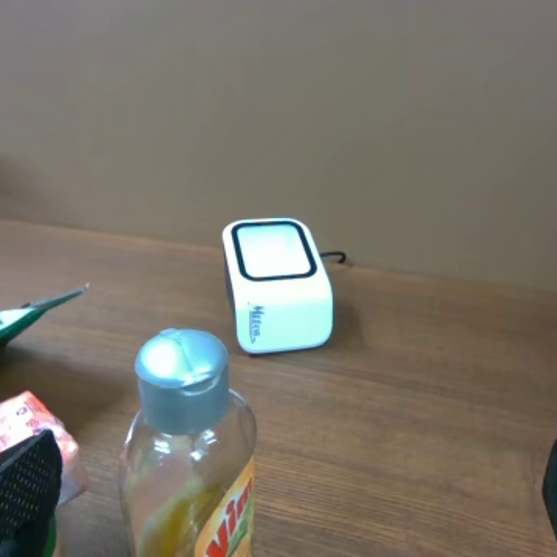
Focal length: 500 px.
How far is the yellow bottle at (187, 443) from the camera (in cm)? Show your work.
True size ~ 4.7 cm
Edges: (125, 441), (253, 446)
Size in the image = sqrt((253 - 125)**2 + (446 - 441)**2) = 128 px
Distance = focal length * true size / size in the image = 500 * 4.7 / 128 = 18.4 cm
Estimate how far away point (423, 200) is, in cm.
59.0
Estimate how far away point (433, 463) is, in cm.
34.7
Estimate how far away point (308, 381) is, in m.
0.426
